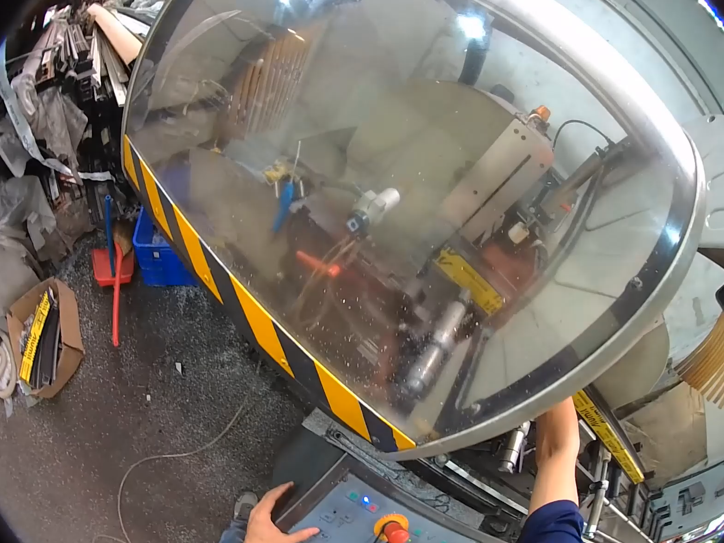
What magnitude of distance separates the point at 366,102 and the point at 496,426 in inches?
32.15

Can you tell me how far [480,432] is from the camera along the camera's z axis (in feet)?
0.763

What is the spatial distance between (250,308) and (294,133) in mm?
738

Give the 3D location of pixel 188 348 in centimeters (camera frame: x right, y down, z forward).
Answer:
(-93.0, 40.1, 126.9)

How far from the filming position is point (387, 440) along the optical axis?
12.41 inches

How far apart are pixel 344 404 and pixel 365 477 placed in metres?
0.200

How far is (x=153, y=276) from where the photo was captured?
1.313 meters

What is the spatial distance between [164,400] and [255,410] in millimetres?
494

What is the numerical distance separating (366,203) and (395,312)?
253 mm

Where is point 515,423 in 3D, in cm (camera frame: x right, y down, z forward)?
(14.3, 14.1, 20.9)

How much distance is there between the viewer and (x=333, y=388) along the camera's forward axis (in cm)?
31.3

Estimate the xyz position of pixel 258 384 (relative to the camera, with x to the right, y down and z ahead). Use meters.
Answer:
(-0.550, 0.591, 1.342)

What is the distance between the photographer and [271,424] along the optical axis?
1.255 metres

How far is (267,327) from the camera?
1.091 ft

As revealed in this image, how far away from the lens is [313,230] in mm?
620

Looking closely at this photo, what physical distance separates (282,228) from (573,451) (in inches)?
30.26

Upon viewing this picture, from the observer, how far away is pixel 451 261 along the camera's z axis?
68.5 cm

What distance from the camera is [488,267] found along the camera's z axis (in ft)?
2.180
